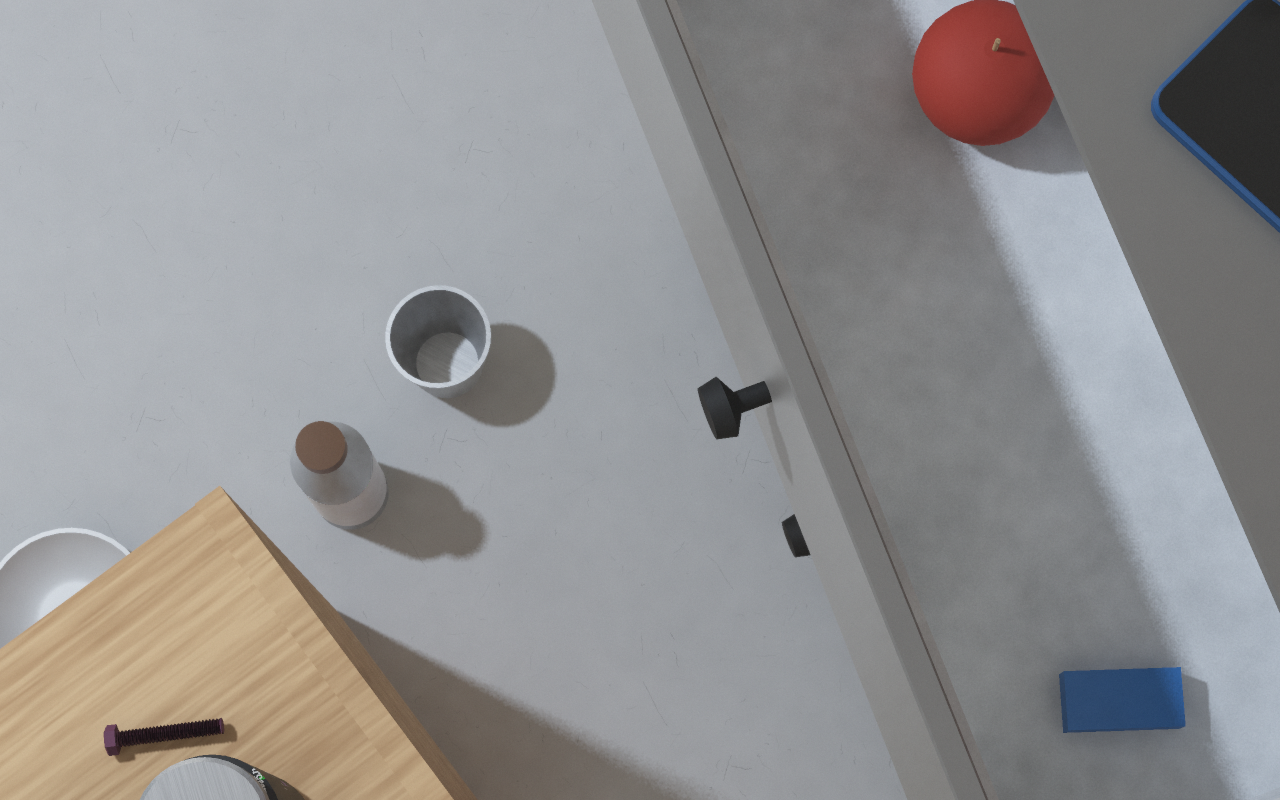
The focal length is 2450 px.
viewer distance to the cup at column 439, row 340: 1.65 metres
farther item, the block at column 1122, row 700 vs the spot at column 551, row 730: the spot at column 551, row 730
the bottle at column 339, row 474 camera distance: 1.49 metres
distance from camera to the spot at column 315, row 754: 1.15 metres
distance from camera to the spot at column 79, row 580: 1.61 metres
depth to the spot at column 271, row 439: 1.64 metres
